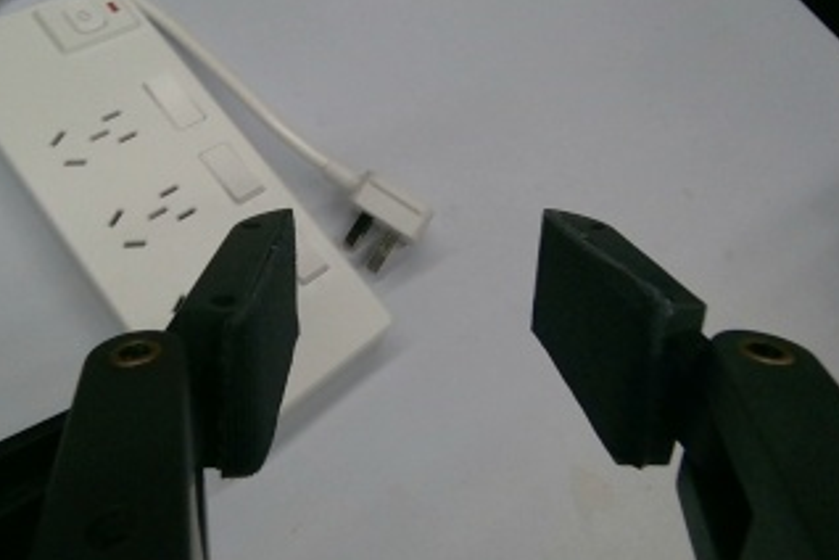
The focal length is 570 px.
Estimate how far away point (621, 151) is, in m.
0.34
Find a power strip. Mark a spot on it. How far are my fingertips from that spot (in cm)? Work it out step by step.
Where the fingertips would meet: pixel (431, 261), depth ~ 11.2 cm
Power strip: pixel (143, 175), depth ~ 23.5 cm
Forward = object depth - fingertip depth = 23.5 - 11.2 = 12.3 cm
Right of the fingertips ~ -10.7 cm
Down from the fingertips ~ -3.3 cm
Distance = sqrt(forward**2 + right**2 + down**2) = sqrt(12.3**2 + (-10.7)**2 + (-3.3)**2) = 16.6 cm
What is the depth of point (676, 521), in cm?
25.1
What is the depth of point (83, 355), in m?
0.22
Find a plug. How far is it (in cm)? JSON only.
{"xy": [397, 215], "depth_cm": 24.5}
